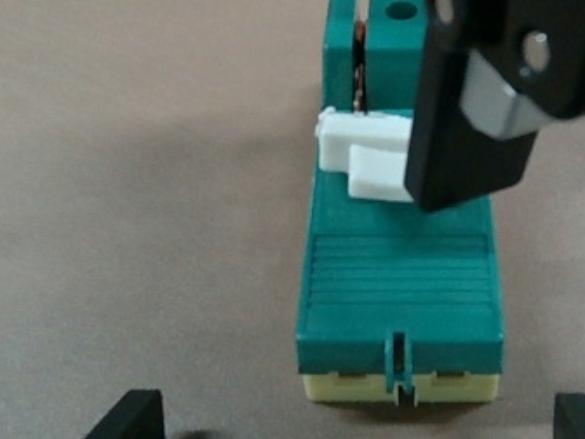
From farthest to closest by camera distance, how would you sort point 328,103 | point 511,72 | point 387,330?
point 328,103, point 387,330, point 511,72

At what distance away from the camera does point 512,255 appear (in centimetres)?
18.0

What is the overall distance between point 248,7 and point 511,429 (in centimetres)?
19.5

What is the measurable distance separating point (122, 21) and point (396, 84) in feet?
0.48

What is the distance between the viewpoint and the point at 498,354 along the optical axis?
136mm

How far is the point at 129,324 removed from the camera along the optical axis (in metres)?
0.18

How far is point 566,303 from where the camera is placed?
168 mm

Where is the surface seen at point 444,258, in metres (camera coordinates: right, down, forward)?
(0.034, 0.009, 0.147)

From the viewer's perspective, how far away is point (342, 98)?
0.587 ft

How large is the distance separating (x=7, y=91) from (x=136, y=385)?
13.6cm

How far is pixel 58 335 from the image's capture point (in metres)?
0.18

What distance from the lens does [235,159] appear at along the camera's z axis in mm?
219

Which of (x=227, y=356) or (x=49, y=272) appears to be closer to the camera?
(x=227, y=356)

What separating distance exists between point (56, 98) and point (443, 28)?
184mm

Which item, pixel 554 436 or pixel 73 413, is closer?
pixel 554 436

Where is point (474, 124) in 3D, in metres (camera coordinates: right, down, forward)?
(0.030, -0.016, 0.108)

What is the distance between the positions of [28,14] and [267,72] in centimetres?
11.1

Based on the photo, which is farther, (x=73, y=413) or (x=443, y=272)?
(x=73, y=413)

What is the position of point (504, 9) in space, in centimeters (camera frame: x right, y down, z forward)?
(3.1, -3.1, 9.4)

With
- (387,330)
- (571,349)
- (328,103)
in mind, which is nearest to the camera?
(387,330)

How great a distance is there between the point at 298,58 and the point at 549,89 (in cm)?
17.0

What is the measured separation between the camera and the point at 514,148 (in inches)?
4.96

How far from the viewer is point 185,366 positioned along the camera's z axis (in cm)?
17.4
